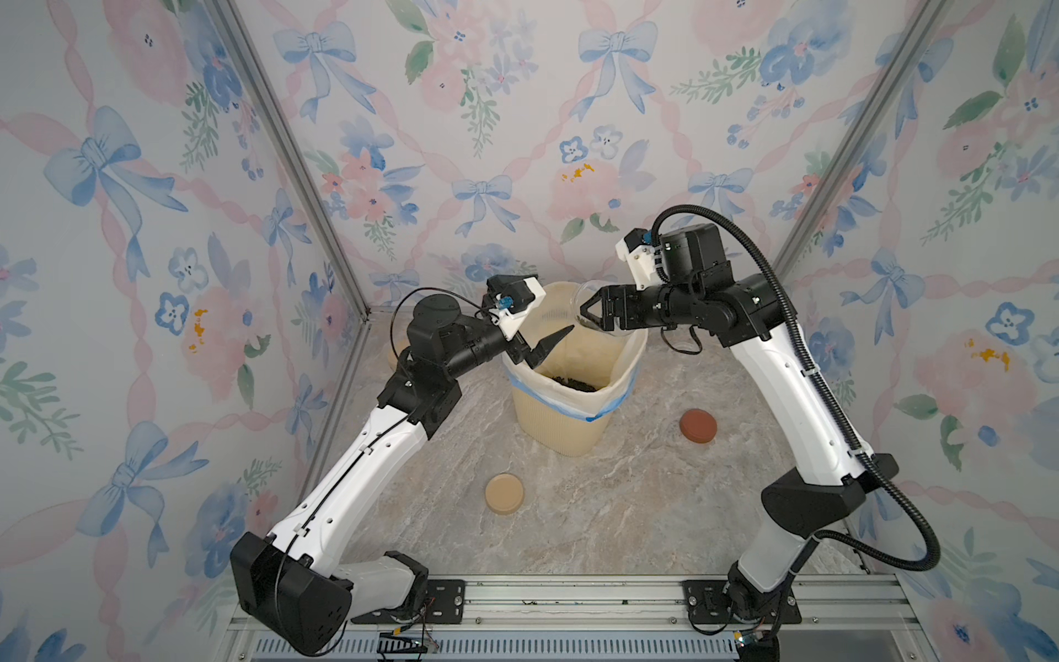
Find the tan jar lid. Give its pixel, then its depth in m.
(505, 494), 0.867 m
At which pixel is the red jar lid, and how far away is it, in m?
(700, 426), 0.976 m
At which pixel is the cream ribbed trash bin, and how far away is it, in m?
(566, 437), 0.968 m
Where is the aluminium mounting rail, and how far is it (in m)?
(682, 616), 0.760 m
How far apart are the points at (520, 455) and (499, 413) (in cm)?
12.3
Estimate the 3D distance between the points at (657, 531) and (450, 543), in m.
0.420
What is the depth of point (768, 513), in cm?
52.5
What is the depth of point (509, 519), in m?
0.853
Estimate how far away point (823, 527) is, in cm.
45.3
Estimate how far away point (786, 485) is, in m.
0.522
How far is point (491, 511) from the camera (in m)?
0.865
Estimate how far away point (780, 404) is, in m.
0.465
